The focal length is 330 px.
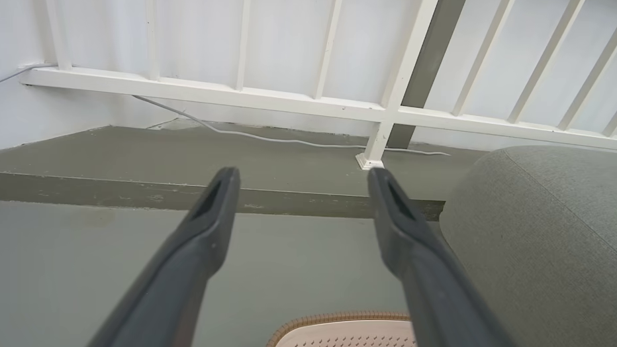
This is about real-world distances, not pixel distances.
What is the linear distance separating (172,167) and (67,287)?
12.82 inches

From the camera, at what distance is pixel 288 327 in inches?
16.84

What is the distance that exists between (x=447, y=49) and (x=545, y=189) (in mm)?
637

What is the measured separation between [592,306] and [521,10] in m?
0.865

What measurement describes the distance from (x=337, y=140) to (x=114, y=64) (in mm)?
671

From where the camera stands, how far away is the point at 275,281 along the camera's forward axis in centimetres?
65.5

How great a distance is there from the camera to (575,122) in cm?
104.5

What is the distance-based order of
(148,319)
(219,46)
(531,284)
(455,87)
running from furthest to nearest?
1. (455,87)
2. (219,46)
3. (531,284)
4. (148,319)

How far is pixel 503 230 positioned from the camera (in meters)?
0.559

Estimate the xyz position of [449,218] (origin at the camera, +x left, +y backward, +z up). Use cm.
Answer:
(-29.5, -69.7, -9.5)

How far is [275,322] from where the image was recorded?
587 millimetres

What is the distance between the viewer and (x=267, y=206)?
2.603ft

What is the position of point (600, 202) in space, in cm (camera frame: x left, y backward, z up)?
(-42.6, -48.1, -4.2)

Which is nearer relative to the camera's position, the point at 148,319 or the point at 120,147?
the point at 148,319

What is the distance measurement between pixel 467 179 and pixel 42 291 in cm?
81.5

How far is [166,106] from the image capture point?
2.817 ft

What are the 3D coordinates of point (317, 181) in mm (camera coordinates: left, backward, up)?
(-21, -842, -19)

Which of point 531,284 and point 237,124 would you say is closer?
point 531,284

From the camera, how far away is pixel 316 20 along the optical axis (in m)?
0.928

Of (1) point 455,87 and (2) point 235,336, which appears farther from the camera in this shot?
(1) point 455,87

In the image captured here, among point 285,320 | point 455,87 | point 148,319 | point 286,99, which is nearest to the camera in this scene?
point 148,319

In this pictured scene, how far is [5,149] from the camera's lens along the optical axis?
68.9cm
